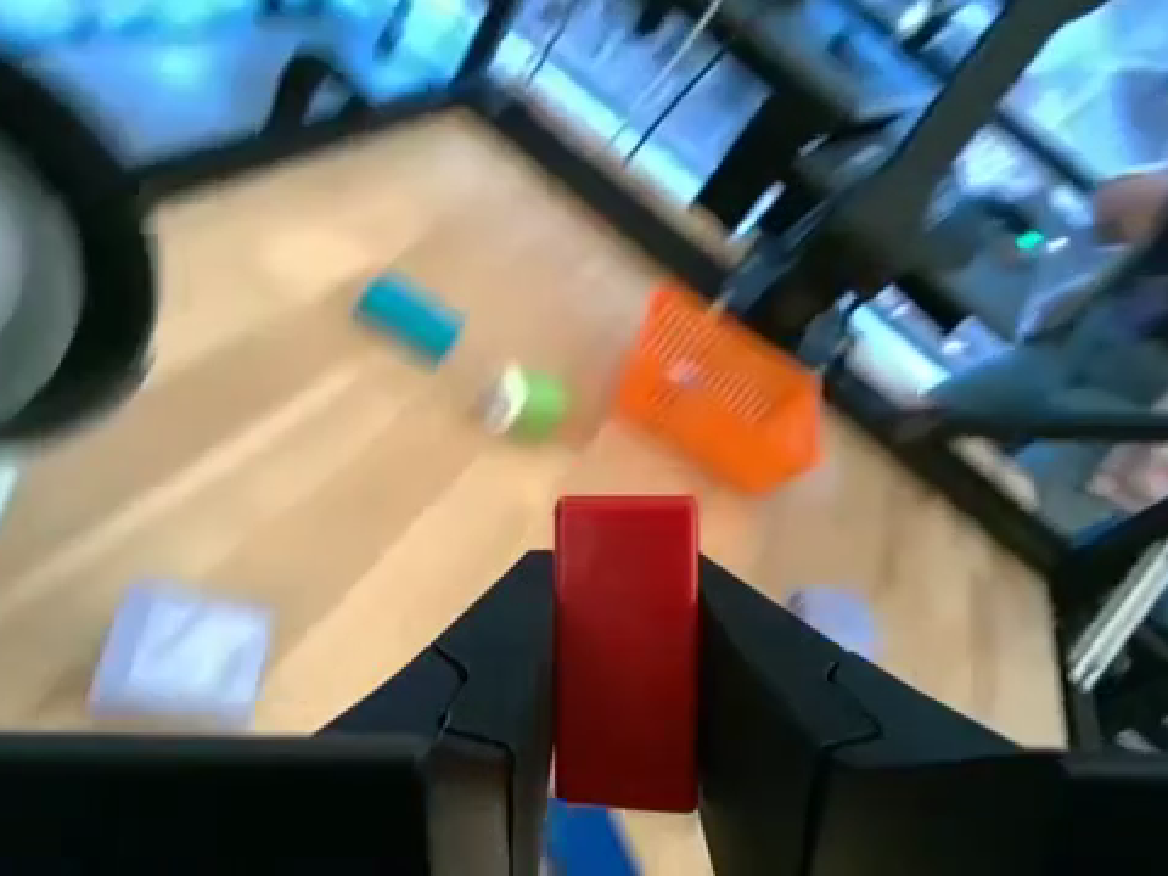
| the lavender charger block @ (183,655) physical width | 5.7 centimeters |
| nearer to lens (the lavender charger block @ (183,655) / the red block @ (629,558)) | the red block |
